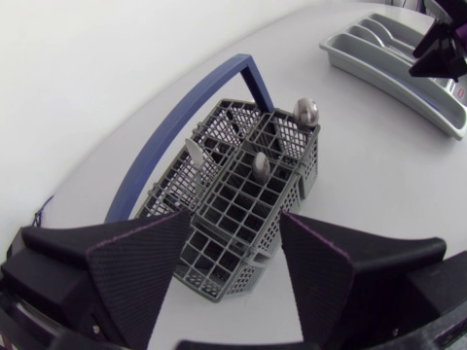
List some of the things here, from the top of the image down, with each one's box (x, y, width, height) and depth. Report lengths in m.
1. metal spoon: [293, 98, 26, 29]; 0.226 m
2. metal spoon: [252, 152, 19, 33]; 0.207 m

